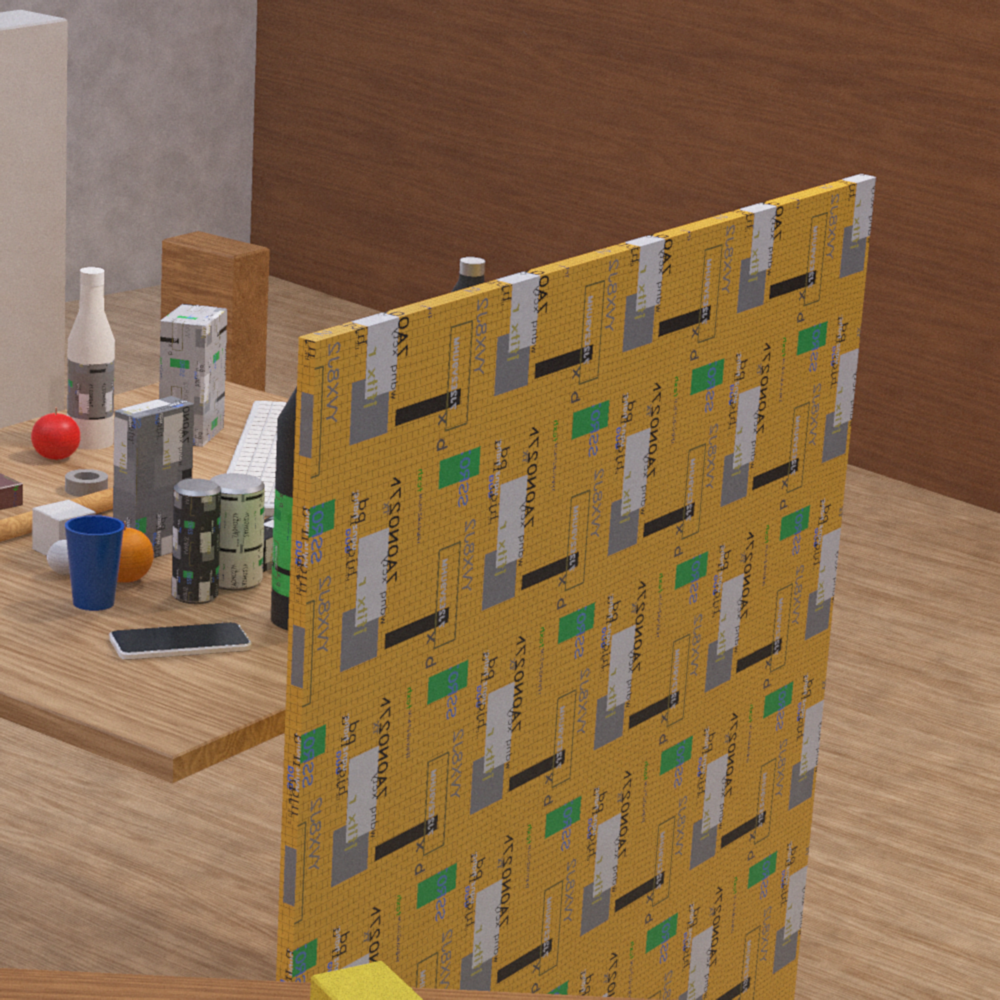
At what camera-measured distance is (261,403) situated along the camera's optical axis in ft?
13.102

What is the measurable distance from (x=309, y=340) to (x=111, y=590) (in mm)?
706

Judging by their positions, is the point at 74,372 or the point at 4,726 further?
the point at 4,726

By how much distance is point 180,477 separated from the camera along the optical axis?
3.447 meters

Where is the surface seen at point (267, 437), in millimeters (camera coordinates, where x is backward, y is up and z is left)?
(-3853, 82, 304)

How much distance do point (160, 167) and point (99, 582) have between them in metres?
4.224

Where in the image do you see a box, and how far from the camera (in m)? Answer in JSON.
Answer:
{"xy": [195, 364], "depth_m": 3.819}

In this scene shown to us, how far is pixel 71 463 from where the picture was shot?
148.04 inches

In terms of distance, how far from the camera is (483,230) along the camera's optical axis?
7032 millimetres

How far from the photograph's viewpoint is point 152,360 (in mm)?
6828

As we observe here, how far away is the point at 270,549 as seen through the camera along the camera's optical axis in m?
3.425

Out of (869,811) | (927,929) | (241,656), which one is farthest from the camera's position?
(869,811)

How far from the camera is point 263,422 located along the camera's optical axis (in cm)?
391.3

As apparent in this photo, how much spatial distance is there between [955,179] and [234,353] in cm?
159.2

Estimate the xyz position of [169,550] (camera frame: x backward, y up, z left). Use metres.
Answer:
(-3.464, -0.059, 0.388)

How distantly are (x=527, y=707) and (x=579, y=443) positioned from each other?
0.937 ft

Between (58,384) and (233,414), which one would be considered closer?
(233,414)

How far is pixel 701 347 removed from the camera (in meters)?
3.230
